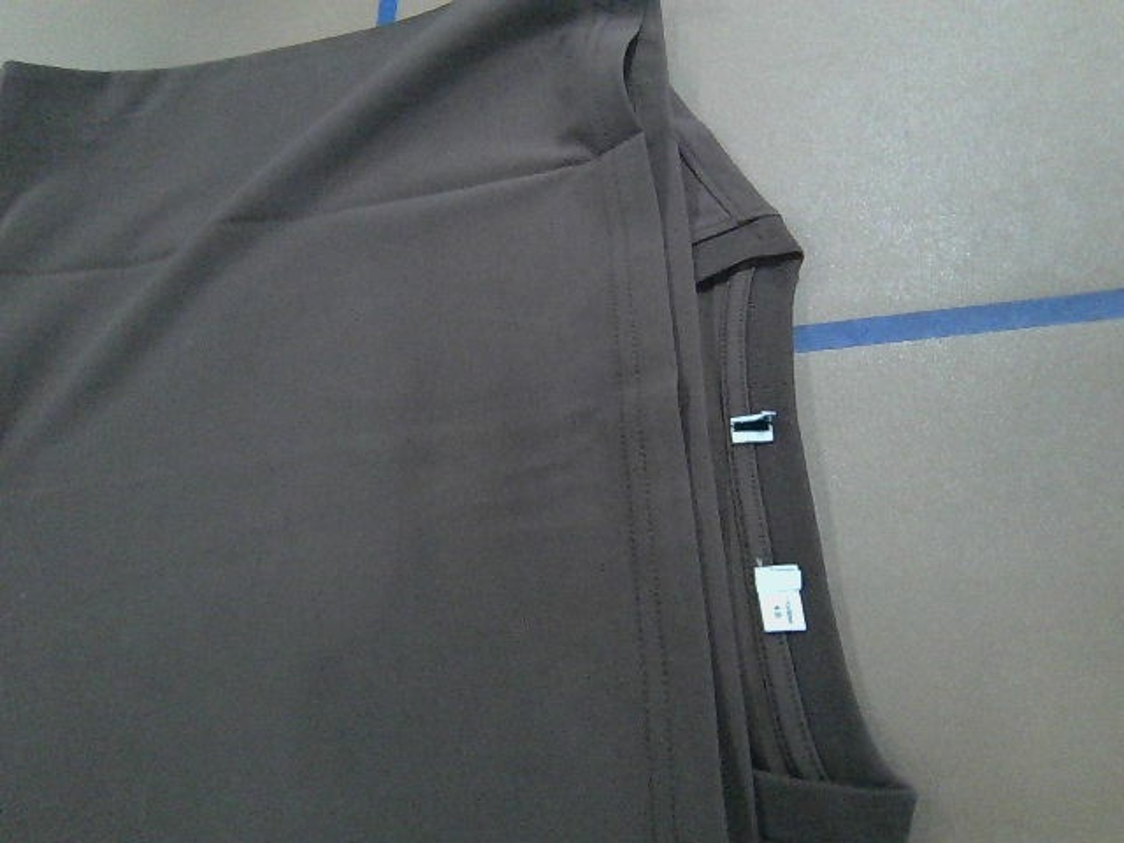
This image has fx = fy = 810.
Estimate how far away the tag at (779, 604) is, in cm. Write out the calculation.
Real span ≈ 1.9 cm
Endpoints: (777, 567), (782, 631)
Apparent span = √((782 − 777)² + (631 − 567)²) = 64 px
Distance = focal length × real span / apparent span = 810 × 1.9 / 64 = 24.0 cm
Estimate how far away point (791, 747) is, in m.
0.225
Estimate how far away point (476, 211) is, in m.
0.327
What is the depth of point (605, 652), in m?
0.247
